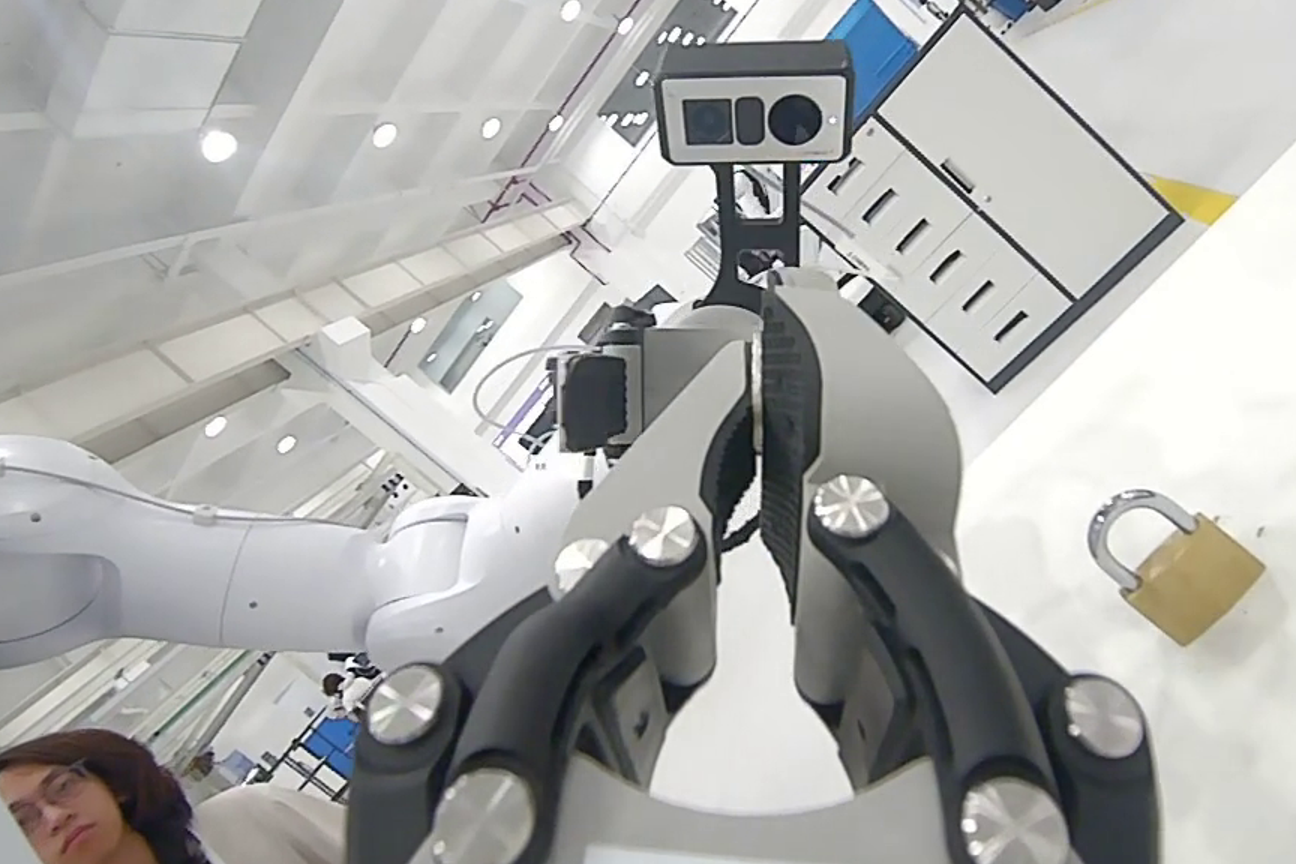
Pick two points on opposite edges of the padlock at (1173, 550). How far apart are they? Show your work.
True size ≈ 4.5 cm
Opposite edges: (1128, 601), (1205, 516)
Size in pixels = √((1205 - 1128)² + (601 - 516)²) = 115 px
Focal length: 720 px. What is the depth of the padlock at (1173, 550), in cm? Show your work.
Distance = focal length × true size / size in pixels = 720 × 4.5 / 115 = 28.2 cm
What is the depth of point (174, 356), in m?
4.55
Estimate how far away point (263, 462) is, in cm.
552.0
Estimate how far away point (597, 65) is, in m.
6.50
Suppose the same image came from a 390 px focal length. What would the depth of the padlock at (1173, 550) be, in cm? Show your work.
Distance = focal length × true size / size in pixels = 390 × 4.5 / 115 = 15.3 cm
